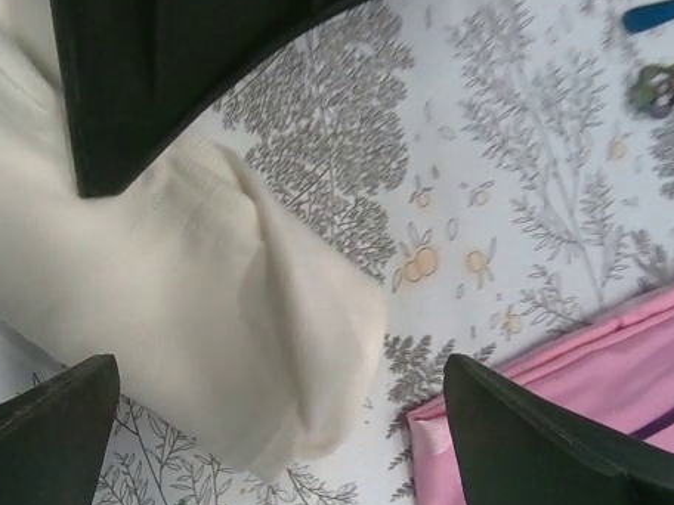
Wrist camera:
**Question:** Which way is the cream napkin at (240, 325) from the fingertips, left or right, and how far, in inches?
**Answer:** left by 0.5 in

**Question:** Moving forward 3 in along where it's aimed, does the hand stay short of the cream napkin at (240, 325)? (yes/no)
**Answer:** no

